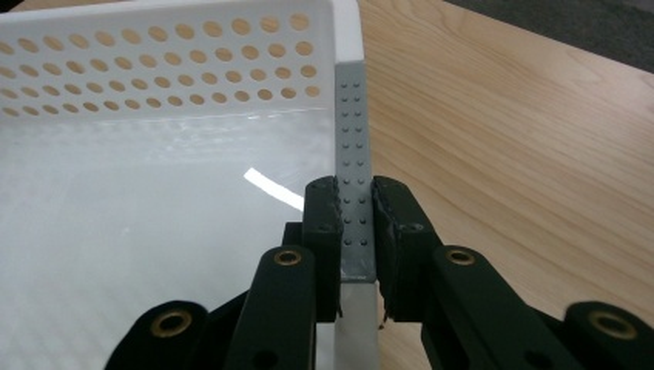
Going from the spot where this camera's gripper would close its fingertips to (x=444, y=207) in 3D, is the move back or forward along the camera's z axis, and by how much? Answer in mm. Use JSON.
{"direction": "forward", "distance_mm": 62}

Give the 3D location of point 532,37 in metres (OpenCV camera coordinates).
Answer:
(0.134, -0.095, 0.216)

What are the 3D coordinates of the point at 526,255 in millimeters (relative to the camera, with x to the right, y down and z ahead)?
(96, 34, 159)

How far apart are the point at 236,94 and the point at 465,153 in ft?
0.437

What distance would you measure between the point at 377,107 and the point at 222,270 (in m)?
0.129

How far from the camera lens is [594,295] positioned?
14.9 cm

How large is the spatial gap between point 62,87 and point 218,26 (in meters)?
0.106

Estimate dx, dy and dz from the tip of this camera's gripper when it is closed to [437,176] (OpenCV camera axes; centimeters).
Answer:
(5.1, -1.1, 6.9)

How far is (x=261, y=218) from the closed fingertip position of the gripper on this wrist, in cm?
7.4

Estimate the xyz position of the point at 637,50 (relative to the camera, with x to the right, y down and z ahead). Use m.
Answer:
(0.909, -0.393, 0.976)

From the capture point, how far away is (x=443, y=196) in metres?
0.177

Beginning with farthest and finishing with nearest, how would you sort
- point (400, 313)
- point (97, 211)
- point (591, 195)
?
point (97, 211) > point (591, 195) > point (400, 313)

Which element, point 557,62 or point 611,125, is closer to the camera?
point 611,125

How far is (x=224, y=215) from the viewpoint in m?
0.176

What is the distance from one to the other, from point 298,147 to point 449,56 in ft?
0.384

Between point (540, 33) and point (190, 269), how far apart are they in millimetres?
1257

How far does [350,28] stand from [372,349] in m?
0.118

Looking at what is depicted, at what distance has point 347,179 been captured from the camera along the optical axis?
0.094 meters

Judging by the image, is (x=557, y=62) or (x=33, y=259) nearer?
(x=33, y=259)

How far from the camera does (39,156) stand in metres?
0.208

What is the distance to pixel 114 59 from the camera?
0.578 feet

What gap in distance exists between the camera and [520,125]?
0.189 metres

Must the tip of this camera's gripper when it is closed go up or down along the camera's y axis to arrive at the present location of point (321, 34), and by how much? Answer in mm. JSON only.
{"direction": "up", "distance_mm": 80}

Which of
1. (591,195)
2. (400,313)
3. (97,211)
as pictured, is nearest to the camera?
(400,313)

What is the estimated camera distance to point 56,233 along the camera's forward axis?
18.5cm

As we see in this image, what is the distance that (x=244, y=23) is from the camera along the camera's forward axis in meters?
0.161

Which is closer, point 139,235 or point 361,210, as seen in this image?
point 361,210
